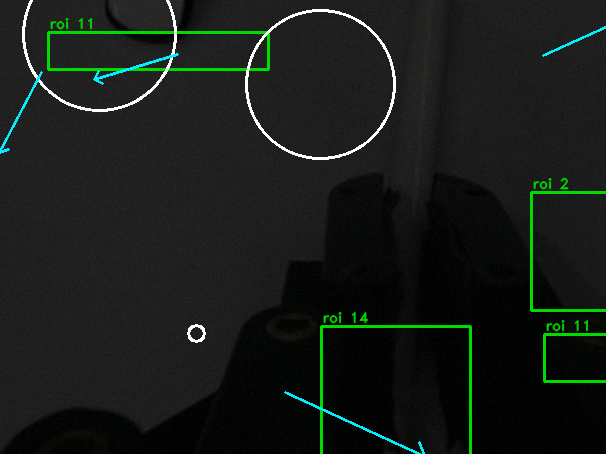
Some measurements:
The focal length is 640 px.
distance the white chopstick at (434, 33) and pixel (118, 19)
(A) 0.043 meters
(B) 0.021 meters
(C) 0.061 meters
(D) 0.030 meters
C
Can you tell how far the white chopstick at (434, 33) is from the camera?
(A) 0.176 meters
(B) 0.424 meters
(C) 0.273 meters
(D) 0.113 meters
D
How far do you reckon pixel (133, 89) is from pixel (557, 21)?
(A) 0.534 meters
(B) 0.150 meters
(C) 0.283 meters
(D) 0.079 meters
D
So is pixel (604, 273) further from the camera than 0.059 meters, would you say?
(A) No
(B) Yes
B
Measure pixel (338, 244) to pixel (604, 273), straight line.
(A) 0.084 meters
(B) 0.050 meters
B
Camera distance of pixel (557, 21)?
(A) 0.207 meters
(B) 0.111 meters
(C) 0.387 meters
B
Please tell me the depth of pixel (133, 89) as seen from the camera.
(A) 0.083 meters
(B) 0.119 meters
B
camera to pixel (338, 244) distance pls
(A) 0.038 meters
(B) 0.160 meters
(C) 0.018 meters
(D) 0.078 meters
D
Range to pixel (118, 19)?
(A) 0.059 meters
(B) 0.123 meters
B
